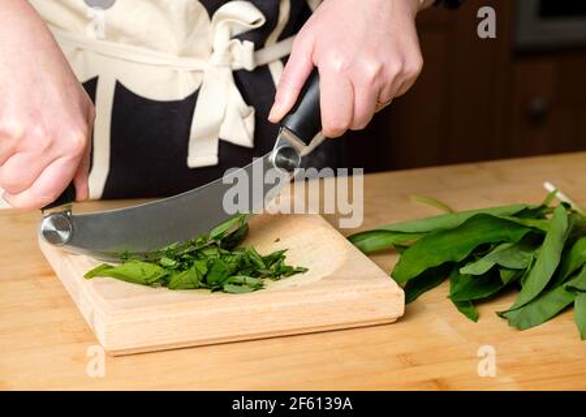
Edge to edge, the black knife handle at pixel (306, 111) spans 0.02 m.
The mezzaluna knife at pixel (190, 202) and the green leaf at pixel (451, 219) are 0.21 m apart.
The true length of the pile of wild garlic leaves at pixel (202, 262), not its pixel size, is 0.17 m.
